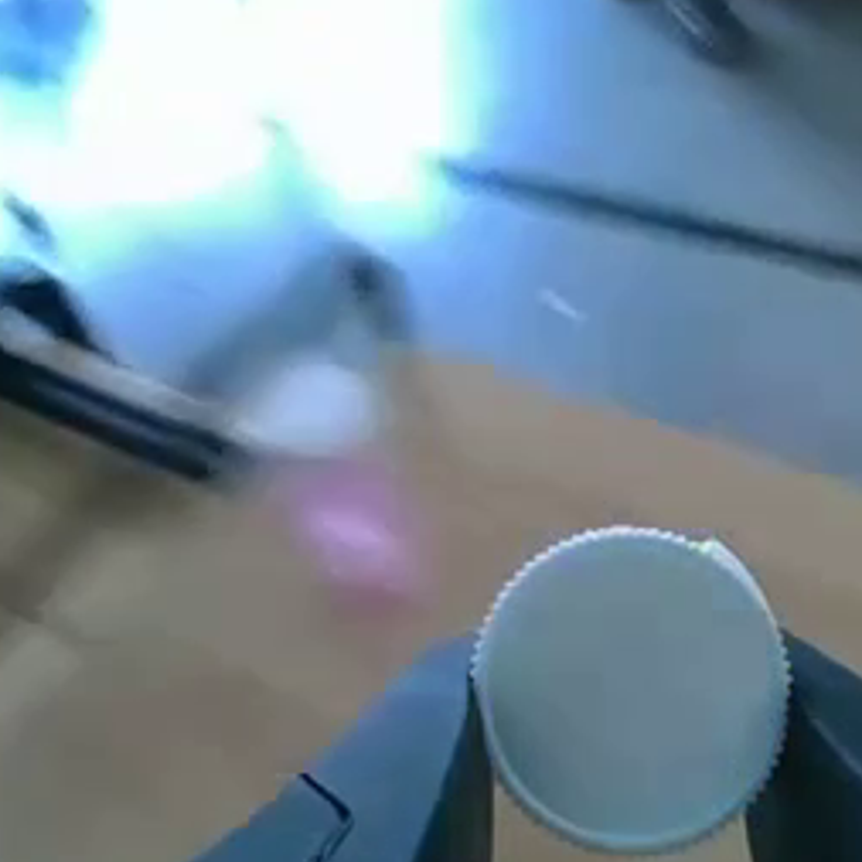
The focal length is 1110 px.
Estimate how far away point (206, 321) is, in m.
2.034
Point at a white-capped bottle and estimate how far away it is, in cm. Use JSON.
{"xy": [628, 686], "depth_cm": 9.1}
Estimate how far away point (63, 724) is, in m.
0.268
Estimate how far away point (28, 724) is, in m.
0.269
